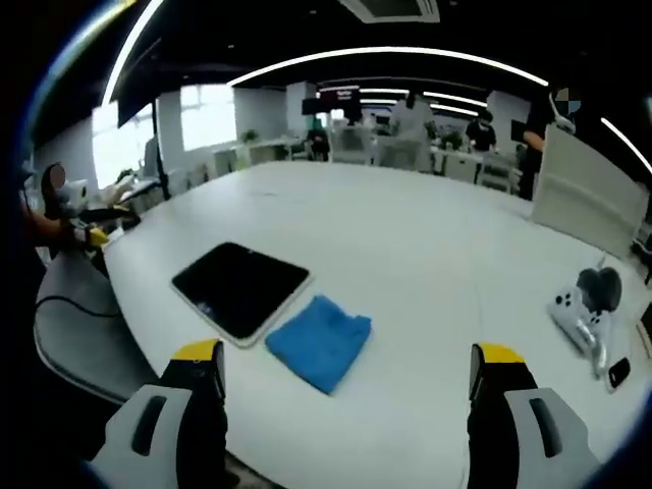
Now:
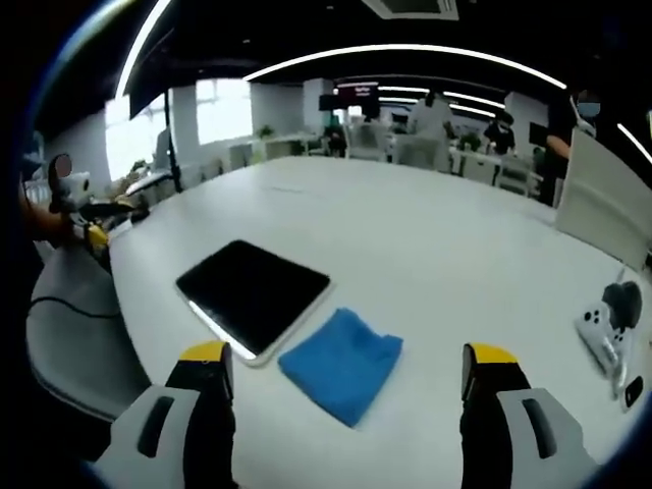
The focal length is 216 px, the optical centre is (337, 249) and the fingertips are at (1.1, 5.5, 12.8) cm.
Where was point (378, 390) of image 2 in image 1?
[351, 362]
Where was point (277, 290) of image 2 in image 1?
[262, 284]
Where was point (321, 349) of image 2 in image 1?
[302, 331]
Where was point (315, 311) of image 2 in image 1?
[295, 299]
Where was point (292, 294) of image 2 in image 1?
[275, 287]
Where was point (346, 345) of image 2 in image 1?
[323, 326]
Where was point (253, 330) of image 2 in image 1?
[241, 318]
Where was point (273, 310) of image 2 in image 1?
[259, 300]
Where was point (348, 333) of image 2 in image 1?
[325, 316]
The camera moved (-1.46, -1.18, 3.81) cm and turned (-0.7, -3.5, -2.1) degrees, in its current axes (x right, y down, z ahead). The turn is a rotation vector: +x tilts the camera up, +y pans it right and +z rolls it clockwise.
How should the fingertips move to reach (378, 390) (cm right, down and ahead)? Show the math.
Match in image 1: (351, 362)
Lens distortion: too large to triangulate
Estimated depth: about 16.2 cm
Right of the camera: about 3.7 cm
Down from the camera: about 12.8 cm
From the fingertips = (right, down, depth) - fingertips = (3.7, 12.8, 16.2) - (1.1, 5.5, 12.8) = (2.6, 7.3, 3.4) cm
Between the fingers? no
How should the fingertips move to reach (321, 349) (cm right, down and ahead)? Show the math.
Match in image 1: (302, 331)
Lens distortion: too large to triangulate
Estimated depth: about 19.9 cm
Right of the camera: about -1.6 cm
Down from the camera: about 10.1 cm
From the fingertips = (right, down, depth) - fingertips = (-1.6, 10.1, 19.9) - (1.1, 5.5, 12.8) = (-2.7, 4.6, 7.1) cm
Between the fingers? no
